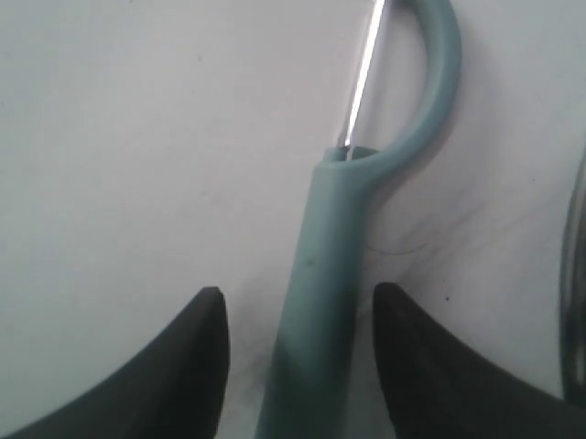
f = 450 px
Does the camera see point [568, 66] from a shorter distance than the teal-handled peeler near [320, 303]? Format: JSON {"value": false}
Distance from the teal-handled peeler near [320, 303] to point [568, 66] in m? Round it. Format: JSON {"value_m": 0.10}
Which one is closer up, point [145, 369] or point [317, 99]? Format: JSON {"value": "point [145, 369]"}
